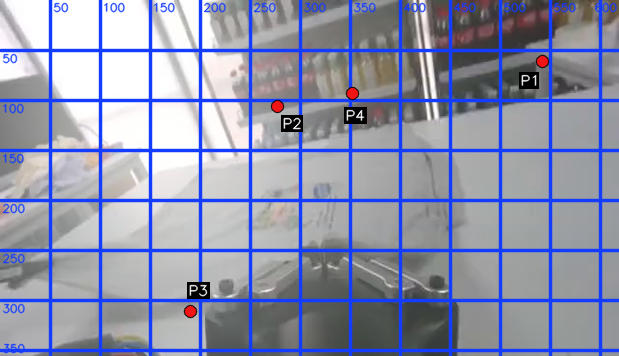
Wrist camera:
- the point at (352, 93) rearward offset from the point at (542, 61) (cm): 46
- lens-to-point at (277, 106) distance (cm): 159
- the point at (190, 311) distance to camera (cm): 39
